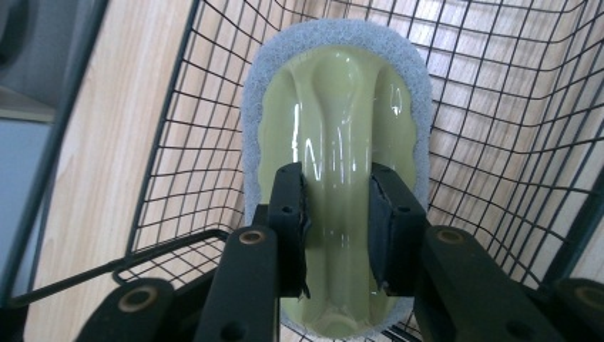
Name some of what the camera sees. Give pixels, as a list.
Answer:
- wire walls [500, 143]

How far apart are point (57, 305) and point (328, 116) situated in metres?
0.35

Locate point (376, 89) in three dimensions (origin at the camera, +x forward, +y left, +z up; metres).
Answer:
(0.103, -0.025, 0.027)

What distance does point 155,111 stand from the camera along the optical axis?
239 millimetres

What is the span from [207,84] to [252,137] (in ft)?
0.39

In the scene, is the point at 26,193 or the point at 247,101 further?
the point at 26,193

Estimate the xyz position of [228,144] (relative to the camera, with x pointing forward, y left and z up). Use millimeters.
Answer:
(205, 49, 18)

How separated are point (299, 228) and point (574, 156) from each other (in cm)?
14.5

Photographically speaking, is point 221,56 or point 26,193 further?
point 26,193

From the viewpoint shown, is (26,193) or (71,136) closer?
(71,136)

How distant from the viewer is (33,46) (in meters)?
1.26

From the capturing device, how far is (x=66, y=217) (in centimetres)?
28.6

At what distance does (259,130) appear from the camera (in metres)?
0.11

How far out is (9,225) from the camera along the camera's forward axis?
1.06 m

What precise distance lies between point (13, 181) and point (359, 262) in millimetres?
1371

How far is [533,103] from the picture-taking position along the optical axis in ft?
0.48

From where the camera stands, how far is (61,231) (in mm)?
289

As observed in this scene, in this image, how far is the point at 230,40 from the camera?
20.9 centimetres
